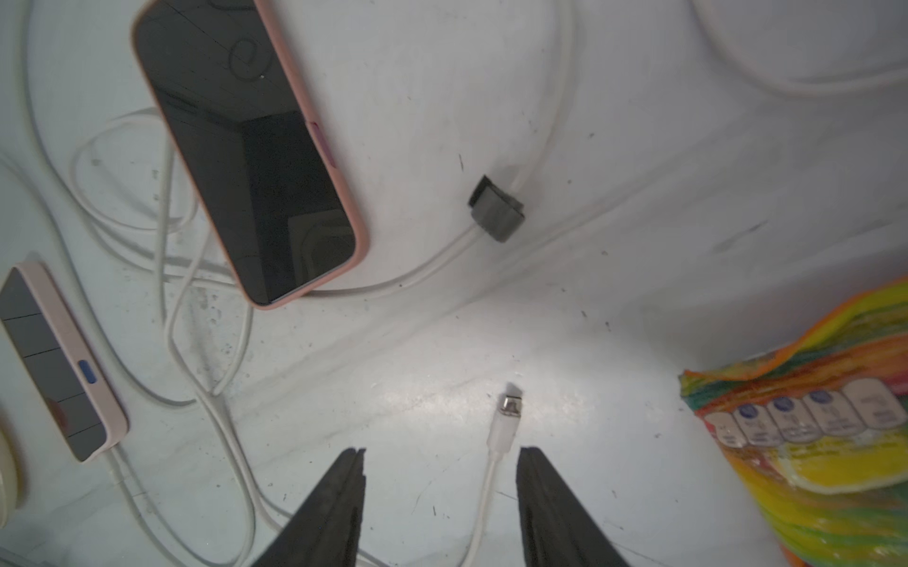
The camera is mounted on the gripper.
**Question:** Should the TCP slide left or right to align with the free white plug at (506, 422)?
**Answer:** Hmm, right.

**Question:** How far must you still advance to be level with the free white plug at (506, 422)? (in inches)
**Answer:** 1.6 in ahead.

